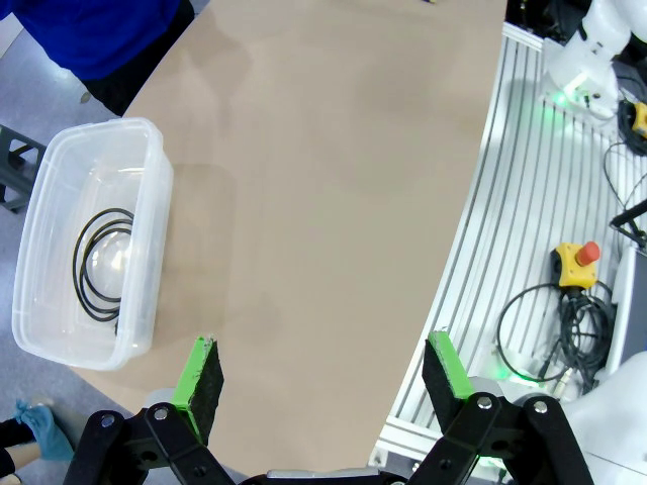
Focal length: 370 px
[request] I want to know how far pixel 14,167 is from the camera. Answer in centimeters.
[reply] It's about 149.1 centimeters away.
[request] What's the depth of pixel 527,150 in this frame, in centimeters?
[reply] Depth: 68.4 centimeters.
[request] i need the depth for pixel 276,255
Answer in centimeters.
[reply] It's roughly 50.2 centimeters from the lens.
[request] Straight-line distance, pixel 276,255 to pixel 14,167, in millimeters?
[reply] Straight line: 1982 millimeters.
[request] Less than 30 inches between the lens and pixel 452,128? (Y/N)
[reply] Y
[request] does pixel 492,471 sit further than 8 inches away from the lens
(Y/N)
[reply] Y
